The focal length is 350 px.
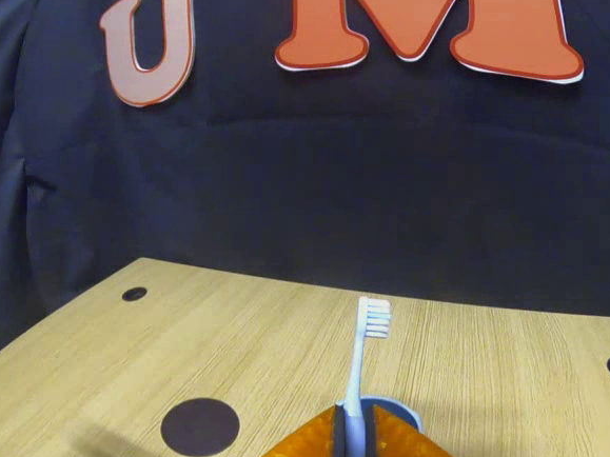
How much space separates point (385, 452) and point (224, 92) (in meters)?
0.471

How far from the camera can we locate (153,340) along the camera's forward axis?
45.1cm

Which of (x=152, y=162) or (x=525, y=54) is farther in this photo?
(x=152, y=162)

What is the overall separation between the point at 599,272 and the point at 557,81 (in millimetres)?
303

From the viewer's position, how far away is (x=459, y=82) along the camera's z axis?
30.7cm

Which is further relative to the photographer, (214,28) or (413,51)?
(214,28)

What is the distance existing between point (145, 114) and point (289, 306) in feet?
1.449

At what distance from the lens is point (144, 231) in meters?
0.669

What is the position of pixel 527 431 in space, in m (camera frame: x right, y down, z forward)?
(0.220, 0.229, 0.225)

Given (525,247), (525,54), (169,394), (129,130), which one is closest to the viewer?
(525,54)

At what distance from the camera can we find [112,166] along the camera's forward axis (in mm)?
600

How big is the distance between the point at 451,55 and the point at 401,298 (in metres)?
0.407

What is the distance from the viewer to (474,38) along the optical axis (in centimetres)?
26.8

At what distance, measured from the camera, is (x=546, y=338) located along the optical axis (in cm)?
36.5

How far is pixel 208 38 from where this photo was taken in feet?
1.253

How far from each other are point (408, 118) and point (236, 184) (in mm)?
274

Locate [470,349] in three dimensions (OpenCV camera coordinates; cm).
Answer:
(21.6, 17.8, 37.9)

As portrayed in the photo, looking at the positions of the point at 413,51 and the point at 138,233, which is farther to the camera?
the point at 138,233

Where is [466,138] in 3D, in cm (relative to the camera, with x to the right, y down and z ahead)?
(17.7, -12.1, 33.9)

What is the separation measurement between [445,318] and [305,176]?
1.017ft

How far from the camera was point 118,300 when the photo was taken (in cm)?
57.8

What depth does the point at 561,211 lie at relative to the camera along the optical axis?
12.91 inches

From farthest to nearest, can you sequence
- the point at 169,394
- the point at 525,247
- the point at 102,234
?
1. the point at 102,234
2. the point at 525,247
3. the point at 169,394
